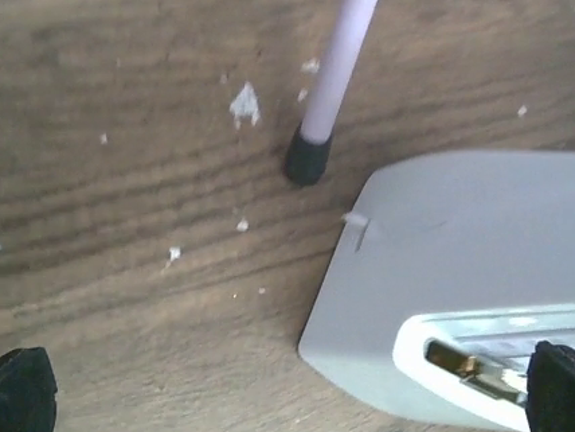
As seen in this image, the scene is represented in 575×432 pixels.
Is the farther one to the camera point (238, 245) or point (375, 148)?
point (375, 148)

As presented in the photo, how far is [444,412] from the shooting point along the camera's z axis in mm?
210

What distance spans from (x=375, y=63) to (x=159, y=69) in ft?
0.38

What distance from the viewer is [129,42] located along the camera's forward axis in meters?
0.23

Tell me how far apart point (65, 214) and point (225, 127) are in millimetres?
79

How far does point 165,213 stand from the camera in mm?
228

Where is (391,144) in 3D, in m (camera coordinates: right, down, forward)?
(0.055, -0.038, 0.277)

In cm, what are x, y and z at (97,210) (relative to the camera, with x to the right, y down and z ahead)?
(-7.8, -0.2, 21.7)

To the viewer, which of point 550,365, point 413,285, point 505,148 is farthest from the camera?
point 505,148

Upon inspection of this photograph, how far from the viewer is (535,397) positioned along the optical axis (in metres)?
0.09

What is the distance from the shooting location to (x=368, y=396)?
9.32 inches

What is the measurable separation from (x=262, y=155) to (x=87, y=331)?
0.352 feet

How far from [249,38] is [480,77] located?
5.68 inches

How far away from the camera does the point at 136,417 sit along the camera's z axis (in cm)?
21.3

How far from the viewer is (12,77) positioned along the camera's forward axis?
0.21 m

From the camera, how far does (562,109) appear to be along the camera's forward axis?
330 millimetres

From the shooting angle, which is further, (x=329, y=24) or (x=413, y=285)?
(x=329, y=24)

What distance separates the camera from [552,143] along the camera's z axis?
1.058 ft

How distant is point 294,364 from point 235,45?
0.499 feet

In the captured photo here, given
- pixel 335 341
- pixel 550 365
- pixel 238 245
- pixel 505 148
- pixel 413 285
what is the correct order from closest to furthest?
pixel 550 365 → pixel 413 285 → pixel 335 341 → pixel 238 245 → pixel 505 148

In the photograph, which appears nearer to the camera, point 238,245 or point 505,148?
point 238,245

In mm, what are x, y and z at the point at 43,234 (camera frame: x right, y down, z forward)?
(-97, 7, 208)

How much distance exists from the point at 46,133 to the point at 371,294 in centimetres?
14.7
